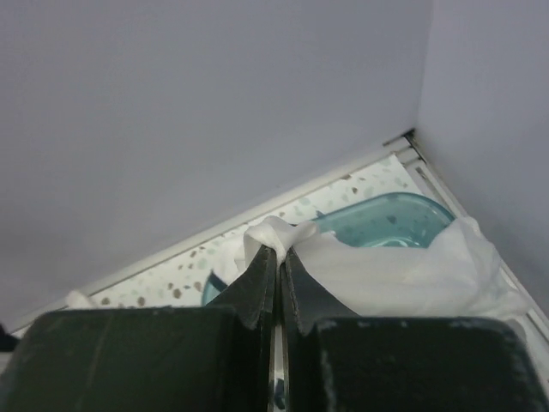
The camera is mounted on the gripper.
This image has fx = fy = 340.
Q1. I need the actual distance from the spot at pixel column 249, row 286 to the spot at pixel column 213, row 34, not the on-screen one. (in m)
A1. roughly 0.345 m

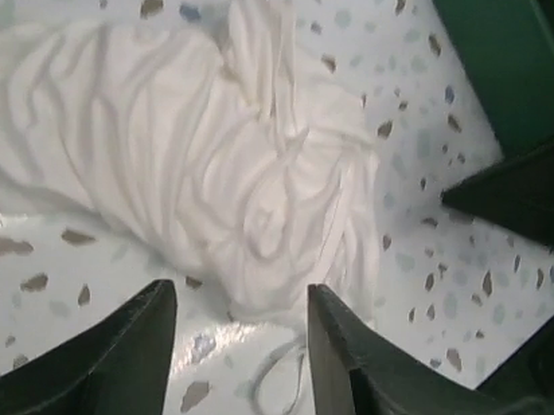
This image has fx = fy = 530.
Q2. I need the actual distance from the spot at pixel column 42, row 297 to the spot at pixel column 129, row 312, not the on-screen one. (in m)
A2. roughly 0.176 m

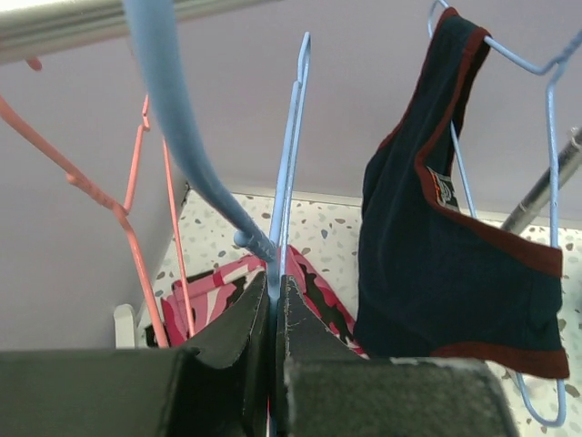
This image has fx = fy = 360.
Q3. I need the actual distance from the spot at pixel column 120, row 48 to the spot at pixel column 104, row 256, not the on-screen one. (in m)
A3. roughly 0.320 m

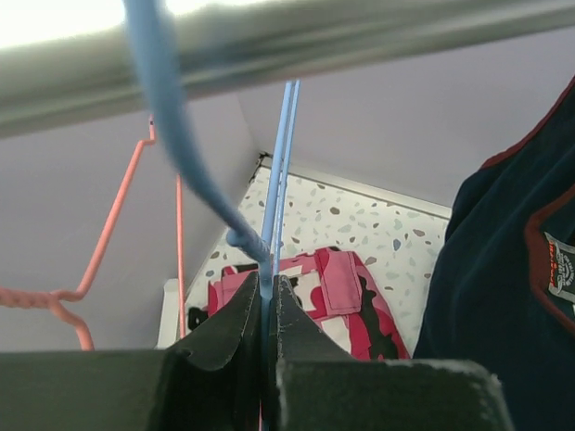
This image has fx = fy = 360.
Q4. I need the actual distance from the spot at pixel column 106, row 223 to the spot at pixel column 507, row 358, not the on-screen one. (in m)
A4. roughly 0.447 m

